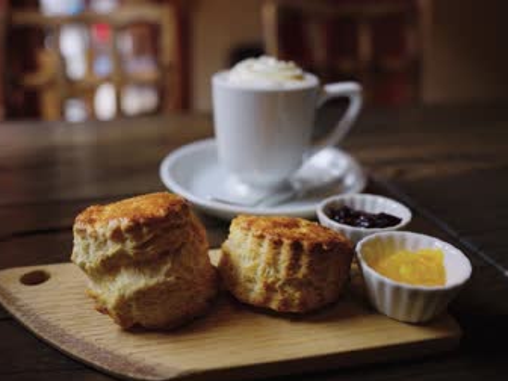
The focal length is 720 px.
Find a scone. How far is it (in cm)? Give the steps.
Location: (145, 260)
Edge pixels: (85, 210), (206, 309)
Span in the image = √((206 - 85)² + (309 - 210)²) = 156 px
True span ≈ 7.9 cm
Depth = focal length × true span / span in the image = 720 × 7.9 / 156 = 36.5 cm
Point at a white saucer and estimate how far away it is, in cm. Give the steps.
Location: (212, 180)
Edge pixels: (161, 177), (365, 185)
Span in the image = √((365 - 161)² + (185 - 177)²) = 204 px
True span ≈ 15.9 cm
Depth = focal length × true span / span in the image = 720 × 15.9 / 204 = 56.1 cm
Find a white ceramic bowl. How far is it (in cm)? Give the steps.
Location: (410, 294)
Edge pixels: (359, 262), (458, 291)
Span in the image = √((458 - 359)² + (291 - 262)²) = 103 px
True span ≈ 5.3 cm
Depth = focal length × true span / span in the image = 720 × 5.3 / 103 = 37.0 cm
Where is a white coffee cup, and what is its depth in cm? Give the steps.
Location: (274, 126)
Edge pixels: (216, 145), (360, 94)
Span in the image = √((360 - 216)² + (145 - 94)²) = 153 px
True span ≈ 10.7 cm
Depth = focal length × true span / span in the image = 720 × 10.7 / 153 = 50.4 cm
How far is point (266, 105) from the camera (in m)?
0.484
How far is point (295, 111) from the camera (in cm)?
49.1
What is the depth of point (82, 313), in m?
0.381
